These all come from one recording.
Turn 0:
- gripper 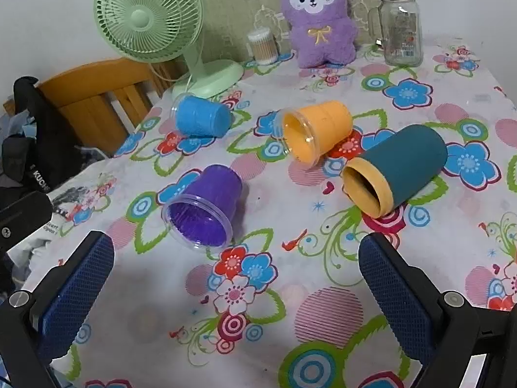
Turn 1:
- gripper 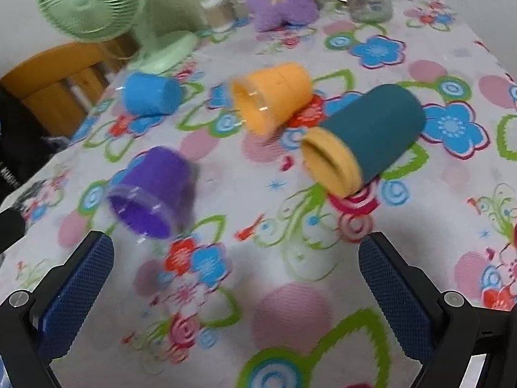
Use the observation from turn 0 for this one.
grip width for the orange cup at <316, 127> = 6.2 centimetres.
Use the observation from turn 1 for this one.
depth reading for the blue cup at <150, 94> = 41.1 centimetres.
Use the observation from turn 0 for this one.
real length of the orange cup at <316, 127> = 9.2 centimetres.
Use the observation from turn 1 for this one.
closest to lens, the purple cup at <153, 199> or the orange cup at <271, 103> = The purple cup.
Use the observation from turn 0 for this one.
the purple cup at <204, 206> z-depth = 27.8 centimetres.
